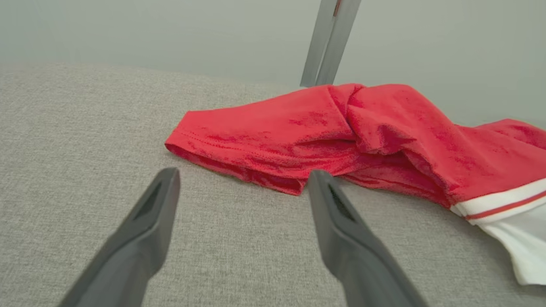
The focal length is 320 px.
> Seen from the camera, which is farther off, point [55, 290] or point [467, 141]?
The more distant is point [467, 141].
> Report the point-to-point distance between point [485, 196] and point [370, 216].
The distance is about 7.9 centimeters.
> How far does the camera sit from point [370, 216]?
Around 24.4 centimeters.
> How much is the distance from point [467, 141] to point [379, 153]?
About 7.1 centimeters, straight-line.
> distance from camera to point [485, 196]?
Roughly 24.1 centimeters from the viewpoint.
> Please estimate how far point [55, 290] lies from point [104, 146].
About 12.5 centimeters, straight-line.
